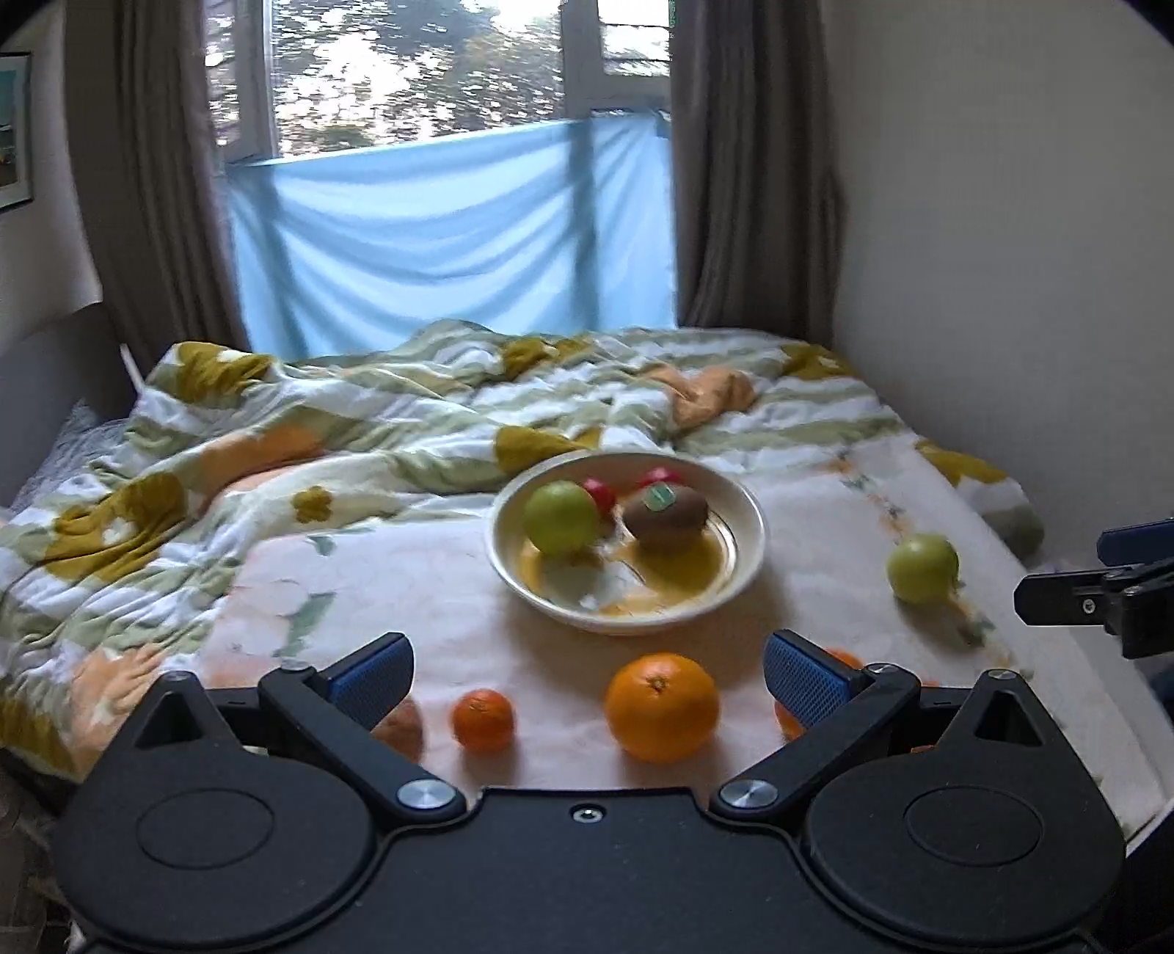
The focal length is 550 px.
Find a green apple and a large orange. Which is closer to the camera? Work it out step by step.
Green apple: at (923, 564), depth: about 31.8 cm
Large orange: at (662, 707), depth: about 24.8 cm
Compare the depths: 24.8 < 31.8
Closer to the camera: large orange
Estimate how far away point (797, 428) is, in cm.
91.3
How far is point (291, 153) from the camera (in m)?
1.147
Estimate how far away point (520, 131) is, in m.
1.227
